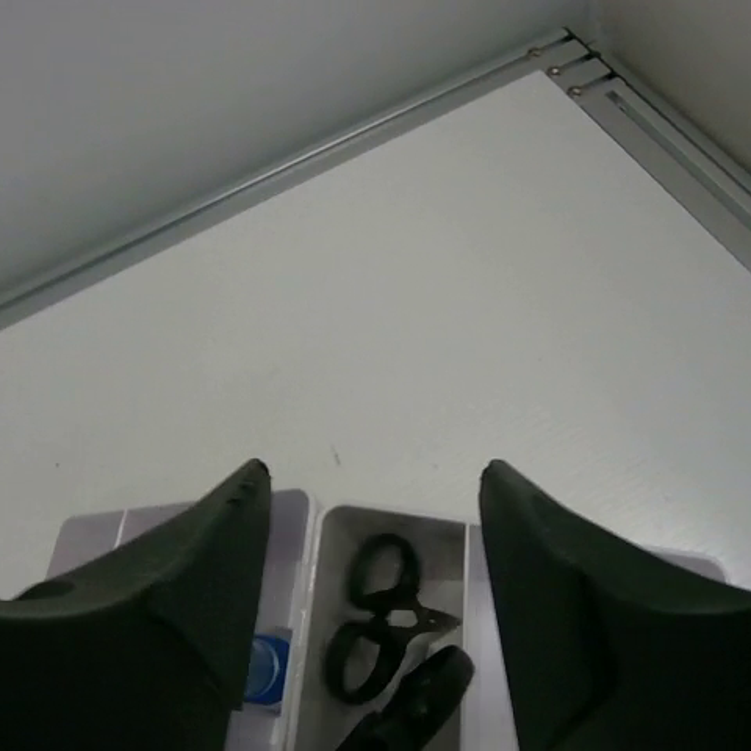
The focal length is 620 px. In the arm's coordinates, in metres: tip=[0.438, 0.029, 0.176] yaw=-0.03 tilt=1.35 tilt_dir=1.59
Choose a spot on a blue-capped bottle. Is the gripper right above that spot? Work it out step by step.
Blue-capped bottle: at (269, 665)
Where the gripper would land: (423, 557)
Gap right in the picture: about -0.050 m
Gap up in the picture: about -0.037 m
Picture right, in the arm's axes = (cos(yaw), sin(yaw)) = (cos(-0.03), sin(-0.03)) = (1.000, -0.030)
Picture up, in the arm's axes = (-sin(yaw), cos(yaw)) = (0.030, 1.000)
Move = gap right * picture right + gap up * picture up = -0.050 * (1.000, -0.030) + (-0.037) * (0.030, 1.000) = (-0.051, -0.035) m
New position = tip + move = (0.438, 0.029) + (-0.051, -0.035) = (0.387, -0.006) m
Length of the move = sqrt((-0.051)^2 + (-0.035)^2) = 0.062 m
Lined up (within 0.02 m)? 0.062 >= 0.02, so no
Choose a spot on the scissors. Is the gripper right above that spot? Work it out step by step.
Scissors: at (379, 618)
Where the gripper would land: (423, 557)
Gap right in the picture: about -0.015 m
Gap up in the picture: about -0.021 m
Picture right, in the arm's axes = (cos(yaw), sin(yaw)) = (cos(-0.03), sin(-0.03)) = (1.000, -0.030)
Picture up, in the arm's axes = (-sin(yaw), cos(yaw)) = (0.030, 1.000)
Move = gap right * picture right + gap up * picture up = -0.015 * (1.000, -0.030) + (-0.021) * (0.030, 1.000) = (-0.016, -0.021) m
New position = tip + move = (0.438, 0.029) + (-0.016, -0.021) = (0.422, 0.008) m
Length of the move = sqrt((-0.016)^2 + (-0.021)^2) = 0.026 m
Lined up (within 0.02 m)? 0.026 >= 0.02, so no
